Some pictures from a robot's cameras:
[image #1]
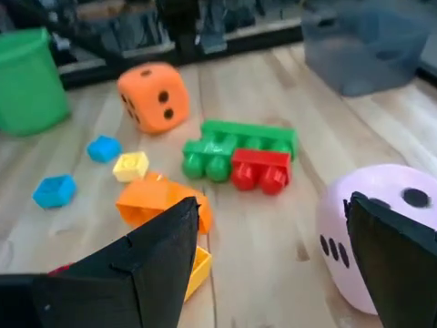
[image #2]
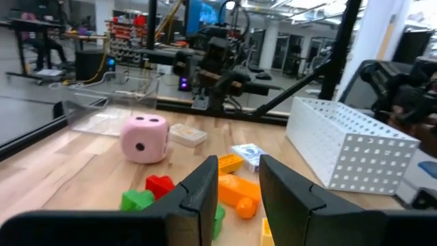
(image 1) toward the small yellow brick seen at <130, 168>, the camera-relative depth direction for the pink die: farther
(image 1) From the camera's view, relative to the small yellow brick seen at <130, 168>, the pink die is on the right.
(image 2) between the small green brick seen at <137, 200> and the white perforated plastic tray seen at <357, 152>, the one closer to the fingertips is the small green brick.
